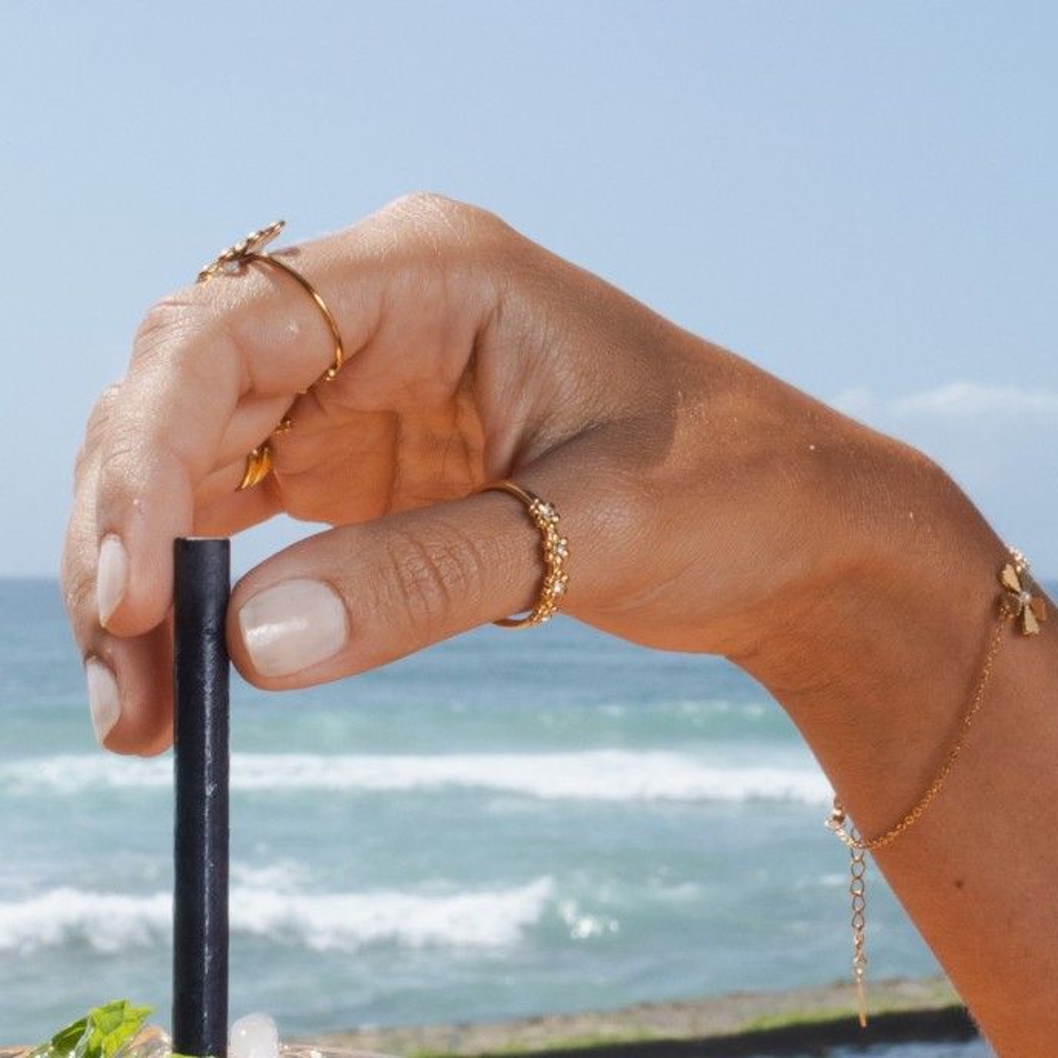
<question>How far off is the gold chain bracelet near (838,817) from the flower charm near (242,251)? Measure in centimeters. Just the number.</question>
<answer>12.6</answer>
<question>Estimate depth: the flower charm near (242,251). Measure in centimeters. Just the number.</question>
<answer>32.9</answer>
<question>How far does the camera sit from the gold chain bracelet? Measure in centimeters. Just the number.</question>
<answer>38.7</answer>
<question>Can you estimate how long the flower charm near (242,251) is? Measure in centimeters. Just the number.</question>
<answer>1.3</answer>
